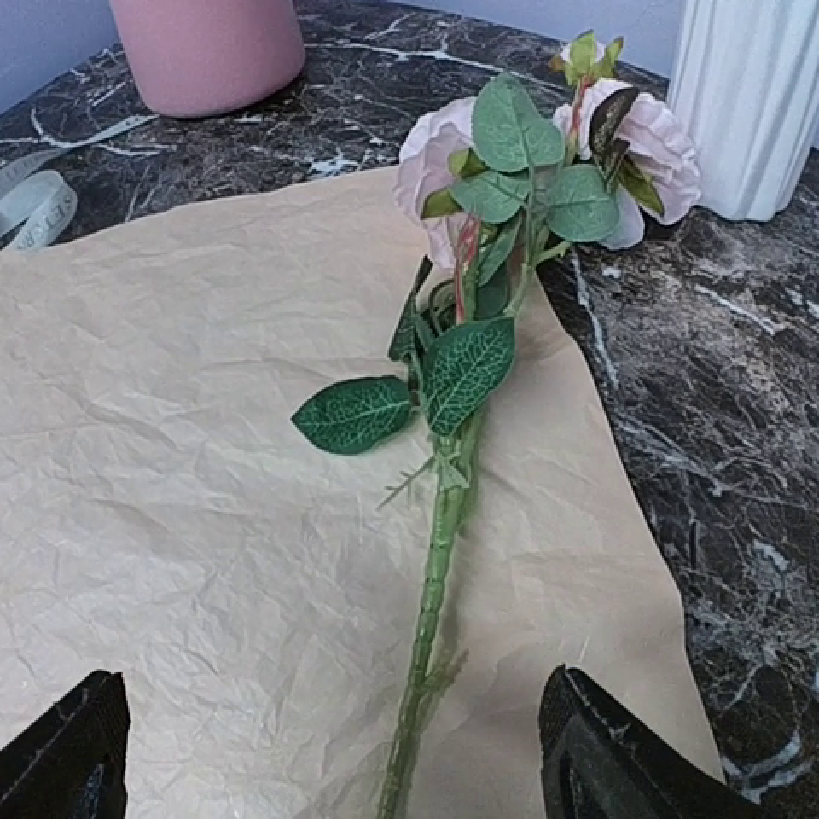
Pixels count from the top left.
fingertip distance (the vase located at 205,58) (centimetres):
35.3
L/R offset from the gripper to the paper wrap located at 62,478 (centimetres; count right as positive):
-10.8
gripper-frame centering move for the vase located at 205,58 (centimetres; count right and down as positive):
-7.9, -14.9
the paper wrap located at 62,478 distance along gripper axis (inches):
4.7
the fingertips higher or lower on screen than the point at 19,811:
higher
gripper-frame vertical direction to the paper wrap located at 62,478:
down
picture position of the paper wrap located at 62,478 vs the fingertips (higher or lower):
higher
